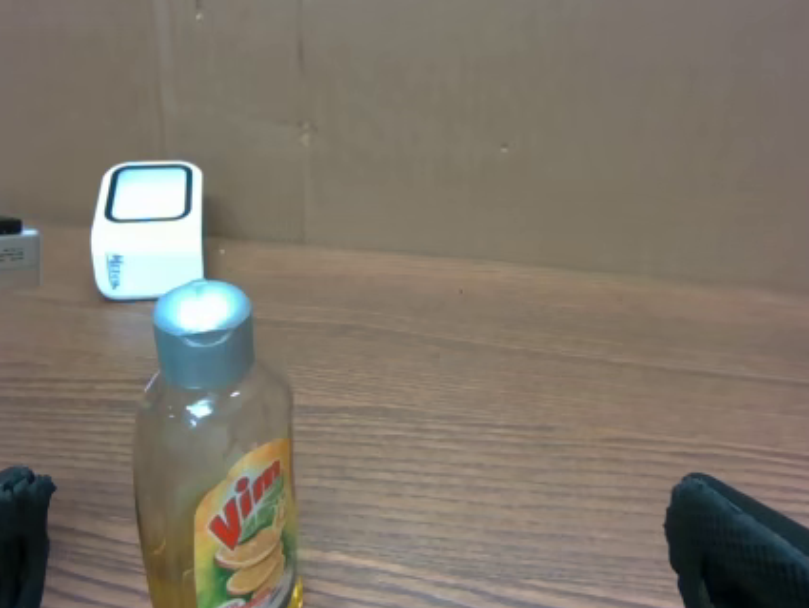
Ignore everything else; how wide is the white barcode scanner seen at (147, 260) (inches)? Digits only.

3.5

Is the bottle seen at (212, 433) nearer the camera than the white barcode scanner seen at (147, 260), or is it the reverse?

bottle

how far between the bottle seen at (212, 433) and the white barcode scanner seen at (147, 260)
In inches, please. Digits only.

13.8

